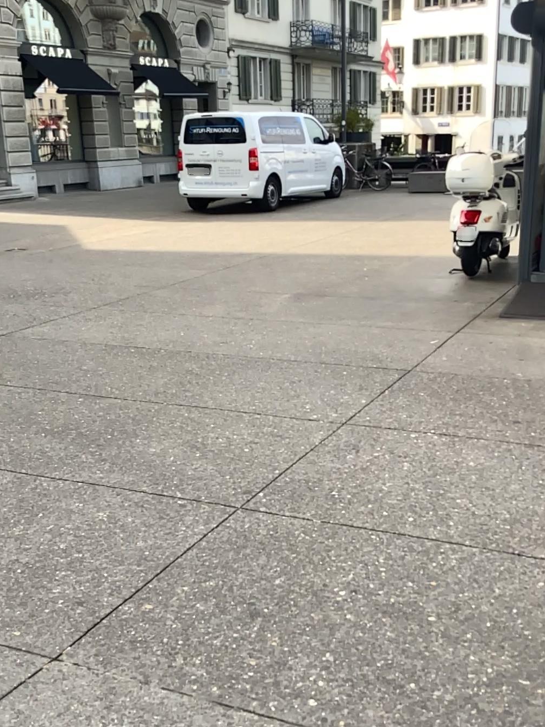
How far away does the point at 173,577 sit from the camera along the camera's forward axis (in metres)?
2.91

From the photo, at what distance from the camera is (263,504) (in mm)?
3449

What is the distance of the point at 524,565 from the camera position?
2858 mm

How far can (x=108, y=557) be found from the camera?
121 inches

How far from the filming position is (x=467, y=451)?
389 centimetres

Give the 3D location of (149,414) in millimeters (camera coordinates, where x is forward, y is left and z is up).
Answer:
(4546, 645, -270)

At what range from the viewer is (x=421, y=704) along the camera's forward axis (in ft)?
7.21

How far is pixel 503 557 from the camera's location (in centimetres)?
292

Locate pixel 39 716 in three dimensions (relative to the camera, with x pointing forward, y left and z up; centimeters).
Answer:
(222, 60, -91)

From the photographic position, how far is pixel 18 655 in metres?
2.51

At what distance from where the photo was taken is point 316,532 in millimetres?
3184

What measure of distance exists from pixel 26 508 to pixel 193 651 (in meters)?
1.32

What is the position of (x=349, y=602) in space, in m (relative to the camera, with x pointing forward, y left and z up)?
(2.71, -0.24, -0.76)
